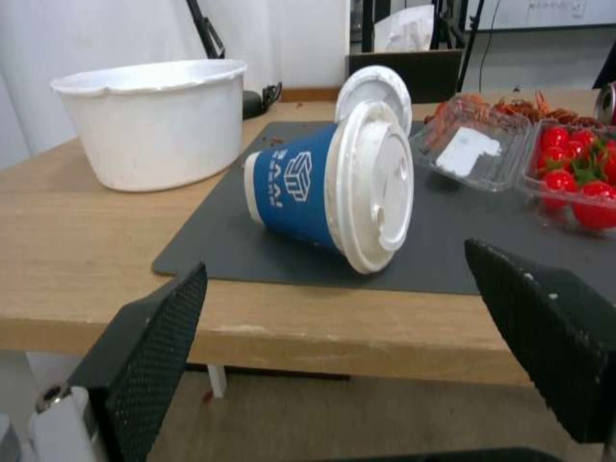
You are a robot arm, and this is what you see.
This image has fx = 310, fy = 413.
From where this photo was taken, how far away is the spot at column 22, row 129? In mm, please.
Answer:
Estimated at 885 mm.
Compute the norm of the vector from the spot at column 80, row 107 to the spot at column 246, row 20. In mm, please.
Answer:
It's about 513 mm.
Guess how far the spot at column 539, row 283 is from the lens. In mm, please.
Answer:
I'd estimate 83 mm.
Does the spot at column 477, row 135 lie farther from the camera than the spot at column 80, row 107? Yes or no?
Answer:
Yes
